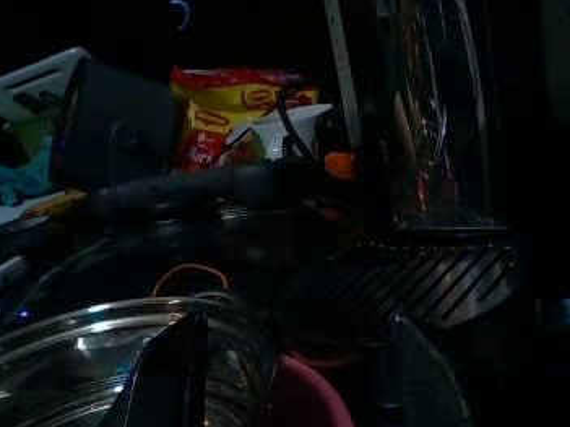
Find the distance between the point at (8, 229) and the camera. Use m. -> 0.791
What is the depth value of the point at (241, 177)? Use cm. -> 48.9
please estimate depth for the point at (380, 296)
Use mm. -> 317
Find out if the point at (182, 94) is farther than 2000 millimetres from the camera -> nope
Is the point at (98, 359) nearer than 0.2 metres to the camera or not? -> nope
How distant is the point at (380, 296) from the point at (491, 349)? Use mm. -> 58
